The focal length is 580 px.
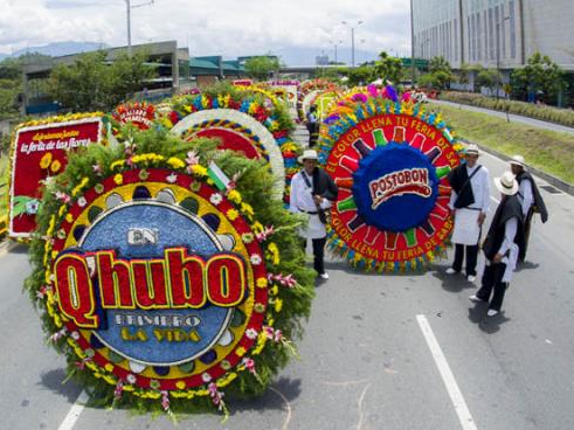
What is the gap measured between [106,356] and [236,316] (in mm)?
1253

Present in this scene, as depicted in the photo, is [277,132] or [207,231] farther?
[277,132]

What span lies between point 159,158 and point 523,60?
5401 cm

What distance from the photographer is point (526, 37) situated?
51845 mm

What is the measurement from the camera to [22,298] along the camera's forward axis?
8.21 metres

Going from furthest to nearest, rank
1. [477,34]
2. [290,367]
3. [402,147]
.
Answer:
[477,34] > [402,147] > [290,367]

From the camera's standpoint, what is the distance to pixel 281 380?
5.76 metres

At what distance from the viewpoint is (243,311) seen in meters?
4.96

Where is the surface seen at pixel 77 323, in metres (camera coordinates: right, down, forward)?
(-1.80, 0.93, 5.02)

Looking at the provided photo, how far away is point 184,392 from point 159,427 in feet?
1.18

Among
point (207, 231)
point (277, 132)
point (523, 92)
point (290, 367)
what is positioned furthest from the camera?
point (523, 92)

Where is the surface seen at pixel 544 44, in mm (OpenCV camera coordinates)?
(22009, -14572, 48812)

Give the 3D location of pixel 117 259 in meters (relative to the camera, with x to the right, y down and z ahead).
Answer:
(-1.42, 0.37, 4.84)

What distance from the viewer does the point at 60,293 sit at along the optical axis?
5.00 metres

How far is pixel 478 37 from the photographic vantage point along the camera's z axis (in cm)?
6496

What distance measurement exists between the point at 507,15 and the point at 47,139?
54.1 meters

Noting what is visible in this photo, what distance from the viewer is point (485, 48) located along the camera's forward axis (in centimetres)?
6273

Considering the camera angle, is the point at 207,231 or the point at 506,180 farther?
the point at 506,180

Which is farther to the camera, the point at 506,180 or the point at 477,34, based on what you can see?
the point at 477,34

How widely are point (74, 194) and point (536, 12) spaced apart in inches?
2104

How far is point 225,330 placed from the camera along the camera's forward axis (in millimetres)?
4990

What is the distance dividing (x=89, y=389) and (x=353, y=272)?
175 inches

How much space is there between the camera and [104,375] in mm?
5227
